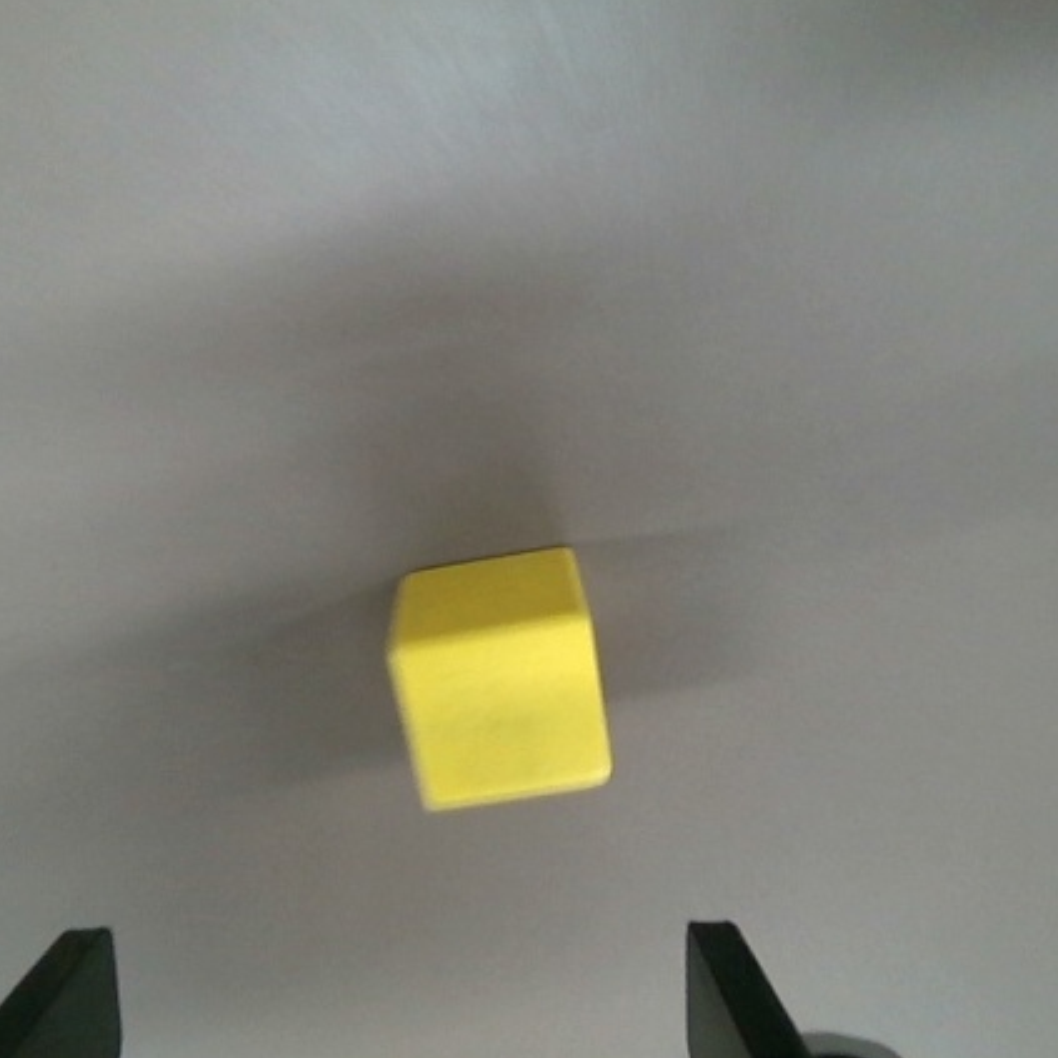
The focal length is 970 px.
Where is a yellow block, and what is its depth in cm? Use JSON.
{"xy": [503, 679], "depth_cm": 24.4}
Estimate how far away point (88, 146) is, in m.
0.244
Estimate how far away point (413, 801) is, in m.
0.320
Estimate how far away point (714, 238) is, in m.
0.251
